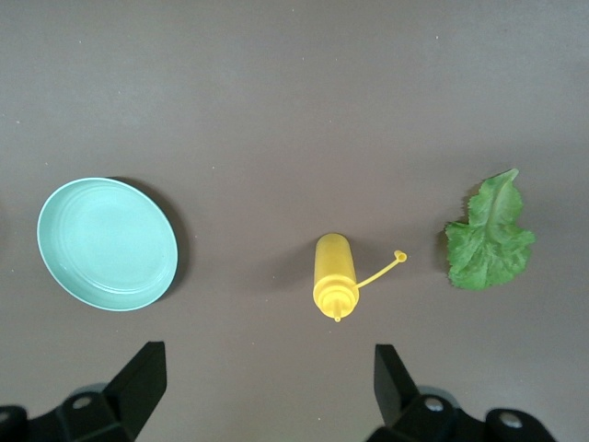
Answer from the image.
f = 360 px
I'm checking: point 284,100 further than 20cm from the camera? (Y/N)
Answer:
Y
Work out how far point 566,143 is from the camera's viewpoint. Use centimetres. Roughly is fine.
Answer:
Estimated at 44cm.
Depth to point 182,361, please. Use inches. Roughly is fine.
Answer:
I'd say 23in.
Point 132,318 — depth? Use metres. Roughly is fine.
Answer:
0.55m.
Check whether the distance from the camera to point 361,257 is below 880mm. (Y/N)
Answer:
Y
